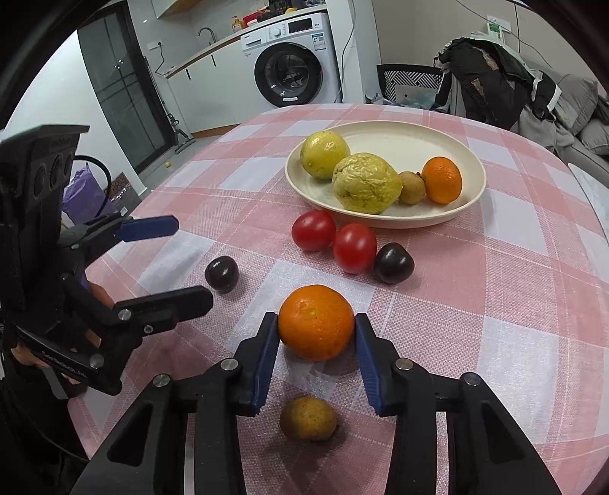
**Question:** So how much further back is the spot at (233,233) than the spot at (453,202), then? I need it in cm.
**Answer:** 3.5 cm, approximately.

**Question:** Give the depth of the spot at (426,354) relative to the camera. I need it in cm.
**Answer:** Somewhere near 11.2 cm.

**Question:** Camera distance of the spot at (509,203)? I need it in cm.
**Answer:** Roughly 16.6 cm from the viewpoint.

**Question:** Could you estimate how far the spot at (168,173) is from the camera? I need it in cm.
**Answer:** Around 157.2 cm.

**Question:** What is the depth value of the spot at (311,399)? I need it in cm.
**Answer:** Approximately 9.4 cm.

